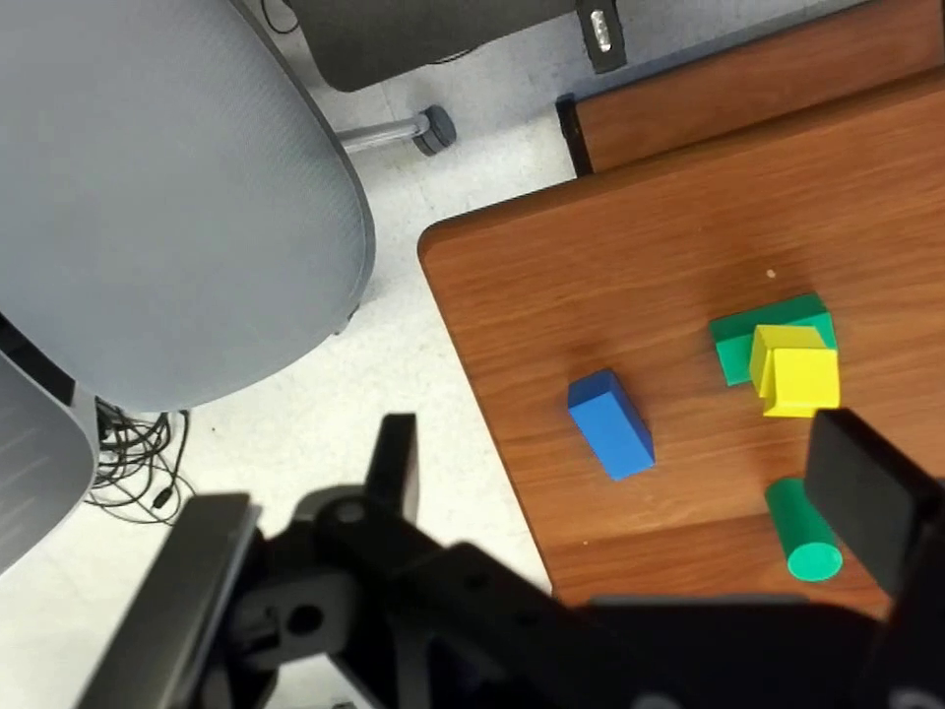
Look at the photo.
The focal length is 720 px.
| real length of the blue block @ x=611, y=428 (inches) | 2.6 |
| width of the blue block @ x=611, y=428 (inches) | 1.4 |
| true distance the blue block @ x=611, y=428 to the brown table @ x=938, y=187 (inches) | 8.4 |
